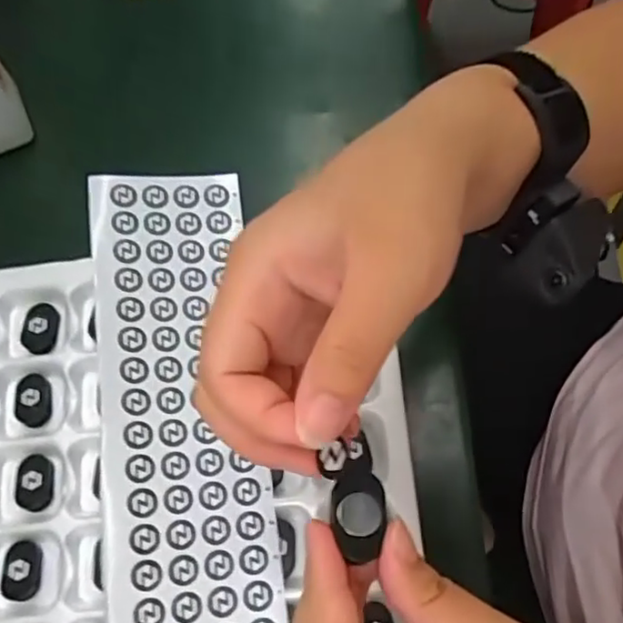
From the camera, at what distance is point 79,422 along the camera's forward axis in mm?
329

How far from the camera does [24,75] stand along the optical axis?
562 mm

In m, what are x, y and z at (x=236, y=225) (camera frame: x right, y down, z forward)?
(-0.041, -0.045, 0.355)

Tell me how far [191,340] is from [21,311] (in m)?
0.110

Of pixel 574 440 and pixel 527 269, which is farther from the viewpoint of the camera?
pixel 574 440

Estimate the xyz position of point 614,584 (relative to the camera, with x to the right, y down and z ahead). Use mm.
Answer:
(165, 149, 311)

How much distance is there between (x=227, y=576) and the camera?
281 millimetres

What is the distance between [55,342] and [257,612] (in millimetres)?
185

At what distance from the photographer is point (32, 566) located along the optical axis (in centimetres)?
29.8

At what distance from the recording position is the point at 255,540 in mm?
290

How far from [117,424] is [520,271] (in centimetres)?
19.8

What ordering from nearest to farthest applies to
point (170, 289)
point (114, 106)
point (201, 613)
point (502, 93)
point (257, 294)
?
point (257, 294), point (502, 93), point (201, 613), point (170, 289), point (114, 106)

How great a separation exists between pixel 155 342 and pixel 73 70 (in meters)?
0.347

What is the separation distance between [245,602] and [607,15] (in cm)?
33.0

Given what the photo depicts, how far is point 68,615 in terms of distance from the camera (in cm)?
28.5

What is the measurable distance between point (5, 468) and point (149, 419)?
0.288ft

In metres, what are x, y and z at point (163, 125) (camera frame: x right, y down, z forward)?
(-0.142, -0.173, 0.631)

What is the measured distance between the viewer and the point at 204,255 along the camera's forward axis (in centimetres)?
34.6

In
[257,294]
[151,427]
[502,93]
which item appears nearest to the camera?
[257,294]

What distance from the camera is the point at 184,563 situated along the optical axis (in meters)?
0.279

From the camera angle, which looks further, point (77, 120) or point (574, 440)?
point (77, 120)

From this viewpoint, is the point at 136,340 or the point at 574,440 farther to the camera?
the point at 574,440

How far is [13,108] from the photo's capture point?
1.315 ft
